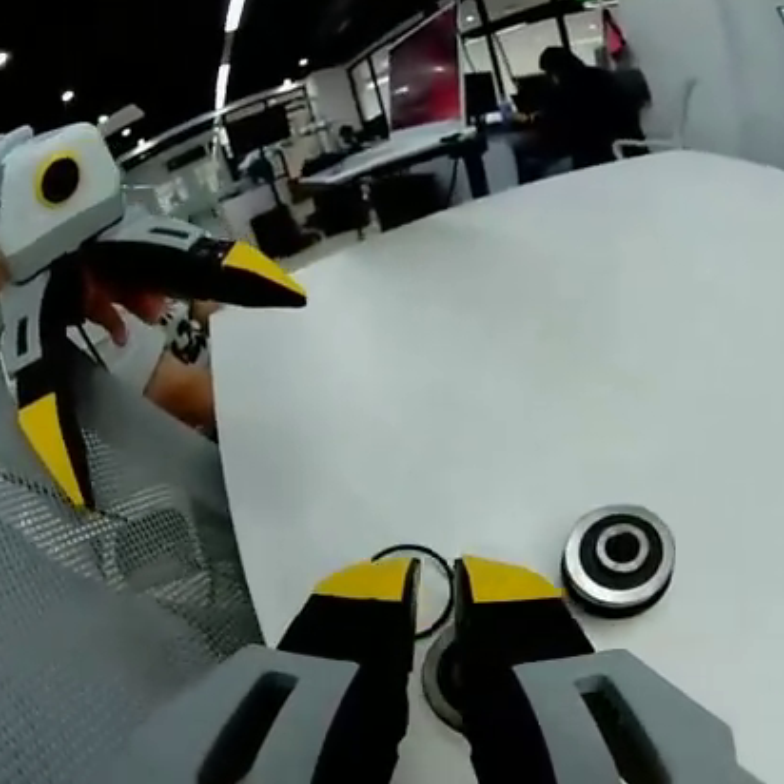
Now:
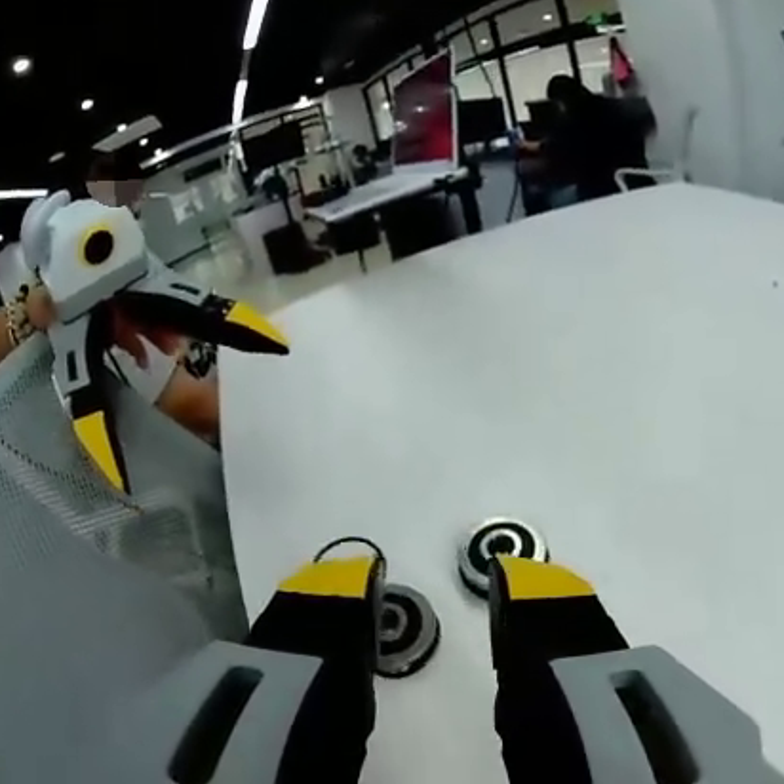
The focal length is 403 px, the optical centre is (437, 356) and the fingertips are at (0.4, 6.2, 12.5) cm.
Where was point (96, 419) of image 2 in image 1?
[47, 403]
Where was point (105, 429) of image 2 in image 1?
[57, 414]
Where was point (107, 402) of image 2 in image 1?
[67, 384]
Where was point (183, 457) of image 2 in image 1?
[175, 452]
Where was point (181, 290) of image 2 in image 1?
[165, 234]
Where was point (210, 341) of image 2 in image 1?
[201, 308]
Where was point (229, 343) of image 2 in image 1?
[228, 298]
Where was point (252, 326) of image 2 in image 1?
[256, 270]
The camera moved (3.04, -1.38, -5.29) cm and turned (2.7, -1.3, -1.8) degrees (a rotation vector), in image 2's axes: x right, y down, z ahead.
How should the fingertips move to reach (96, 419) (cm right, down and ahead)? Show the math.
Match in image 1: (47, 403)
Lens distortion: too large to triangulate
Estimated depth ≈ 15.7 cm
Right of the camera ≈ -18.4 cm
Down from the camera ≈ 3.4 cm
From the fingertips = (right, down, depth) − fingertips = (-18.4, 3.4, 15.7) − (0.4, 6.2, 12.5) = (-18.8, -2.8, 3.2) cm
If I closed now, would that point be between the fingertips? no
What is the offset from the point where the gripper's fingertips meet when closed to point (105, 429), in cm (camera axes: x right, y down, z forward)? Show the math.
Match in image 1: (57, 414)
Lens distortion: too large to triangulate
Estimated depth ≈ 15.6 cm
Right of the camera ≈ -17.4 cm
Down from the camera ≈ 3.8 cm
From the fingertips = (right, down, depth) − fingertips = (-17.4, 3.8, 15.6) − (0.4, 6.2, 12.5) = (-17.8, -2.4, 3.1) cm
If I closed now, would that point be between the fingertips? no
